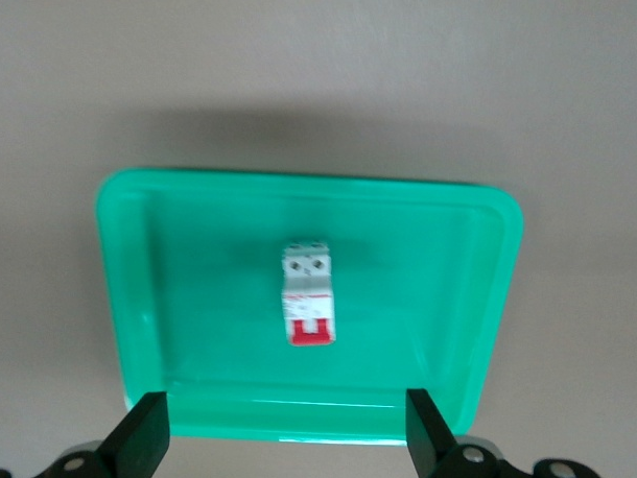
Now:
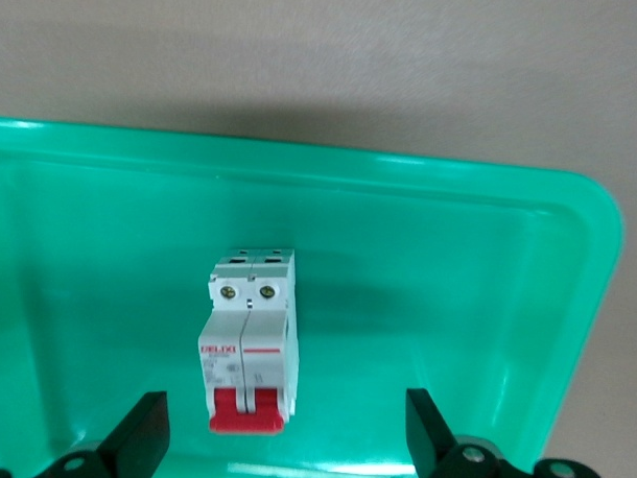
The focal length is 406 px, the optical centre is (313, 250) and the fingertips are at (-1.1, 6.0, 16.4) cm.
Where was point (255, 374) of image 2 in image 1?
[316, 310]
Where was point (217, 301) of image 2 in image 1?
[287, 270]
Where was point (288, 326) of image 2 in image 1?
[330, 285]
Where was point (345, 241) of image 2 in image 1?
[360, 232]
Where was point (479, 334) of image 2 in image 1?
[445, 288]
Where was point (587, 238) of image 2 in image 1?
[503, 225]
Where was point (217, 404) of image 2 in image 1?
[294, 328]
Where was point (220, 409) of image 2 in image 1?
[296, 331]
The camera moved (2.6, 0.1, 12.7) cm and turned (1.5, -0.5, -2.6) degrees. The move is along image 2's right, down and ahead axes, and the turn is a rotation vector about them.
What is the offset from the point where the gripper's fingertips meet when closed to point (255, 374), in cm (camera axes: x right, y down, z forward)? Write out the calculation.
Match in image 1: (316, 310)
Lens distortion: small
Corrected for the turn = (316, 310) rotated by (-1.5, 0.5, 2.6) degrees = (317, 321)
Disparity in x = 317 - 255 = 62 px
Pixels from centre = 317 - 313 = 4 px
Depth = (focal length × move right - pixels from centre × move ahead) / disparity = (406 × 2.6 - 4 × 12.7) / 62 = (1055.6 - 50.8) / 62 = 1004.8 / 62 = 16.2 cm
Right of the camera = (x - centre x) × depth / focal length = (255 - 313) × 16.2 / 406 = -2.3 cm
Down from the camera = (y - centre y) × depth / focal length = (374 - 250) × 16.2 / 406 = 4.9 cm
From the fingertips = (right, down, depth) - fingertips = (-2.3, 4.9, 16.2) - (-1.1, 6.0, 16.4) = (-1.2, -1.1, -0.2) cm
Is that point where the fingertips would close? yes
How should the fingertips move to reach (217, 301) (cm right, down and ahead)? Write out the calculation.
Match in image 1: (287, 270)
Lens distortion: small
Corrected for the turn = (287, 270) rotated by (-1.5, 0.5, 2.6) degrees = (289, 280)
Disparity in x = 289 - 217 = 72 px
Pixels from centre = 289 - 313 = -24 px
Depth = (focal length × move right - pixels from centre × move ahead) / disparity = (406 × 2.6 - (-24) × 12.7) / 72 = (1055.6 - (-304.8)) / 72 = 1360.4 / 72 = 18.9 cm
Right of the camera = (x - centre x) × depth / focal length = (217 - 313) × 18.9 / 406 = -4.5 cm
Down from the camera = (y - centre y) × depth / focal length = (301 - 250) × 18.9 / 406 = 2.4 cm
From the fingertips = (right, down, depth) - fingertips = (-4.5, 2.4, 18.9) - (-1.1, 6.0, 16.4) = (-3.4, -3.6, 2.5) cm
Is that point where the fingertips would close? no
